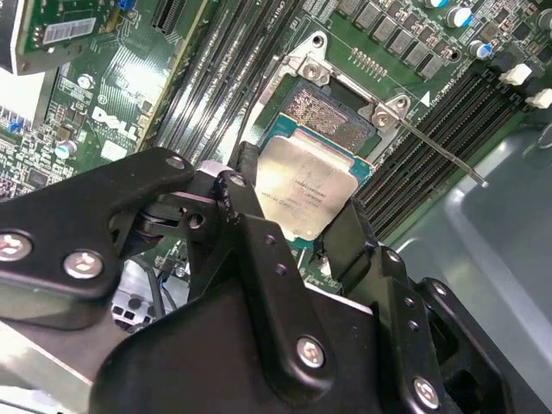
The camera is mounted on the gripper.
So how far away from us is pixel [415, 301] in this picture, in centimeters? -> About 9.6 cm.
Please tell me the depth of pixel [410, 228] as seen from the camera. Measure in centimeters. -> Close to 22.9 cm.
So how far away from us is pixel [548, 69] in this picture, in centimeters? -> Close to 17.5 cm.
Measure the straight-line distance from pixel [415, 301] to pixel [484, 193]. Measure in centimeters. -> Somewhere around 13.6 cm.
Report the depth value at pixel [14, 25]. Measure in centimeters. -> That's 10.6 cm.
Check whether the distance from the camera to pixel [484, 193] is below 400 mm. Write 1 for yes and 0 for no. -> 1
